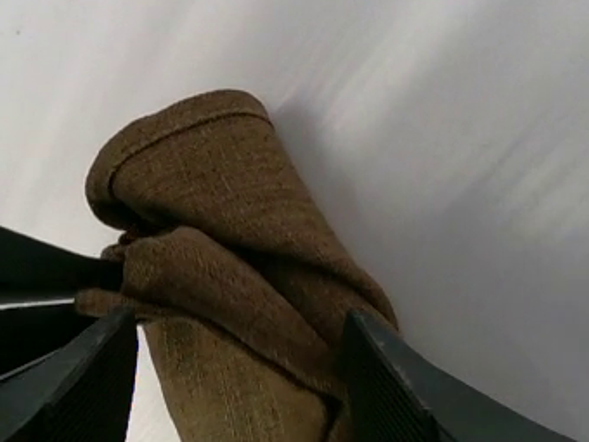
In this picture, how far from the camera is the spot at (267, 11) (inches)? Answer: The spot at (267, 11) sits about 7.9 inches away.
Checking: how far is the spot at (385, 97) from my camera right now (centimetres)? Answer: Estimated at 16.9 centimetres.
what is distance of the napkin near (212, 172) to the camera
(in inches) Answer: That's 6.7 inches.
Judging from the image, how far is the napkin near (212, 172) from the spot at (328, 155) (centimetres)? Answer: 3.1 centimetres or so.
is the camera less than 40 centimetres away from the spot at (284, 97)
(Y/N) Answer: Y
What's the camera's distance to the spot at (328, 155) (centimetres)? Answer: About 18.1 centimetres from the camera.
